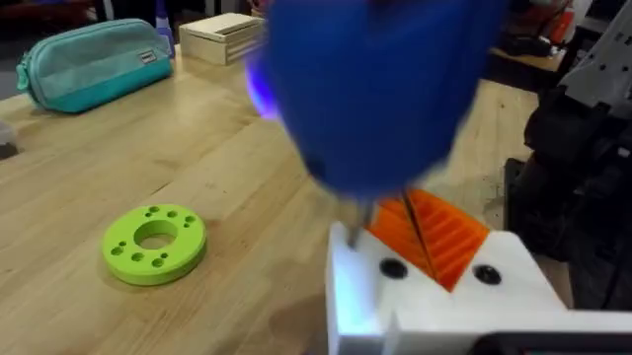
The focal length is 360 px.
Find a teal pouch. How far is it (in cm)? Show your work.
Pixel: (95, 60)
Endpoints: (81, 28), (104, 102)
Apparent span = √((104 − 81)² + (102 − 28)²) = 77 px
True span ≈ 10.9 cm
Distance from the camera = focal length × true span / apparent span = 360 × 10.9 / 77 = 51.0 cm
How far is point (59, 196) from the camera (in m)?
0.388
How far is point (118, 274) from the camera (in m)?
0.309
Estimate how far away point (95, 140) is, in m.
0.476
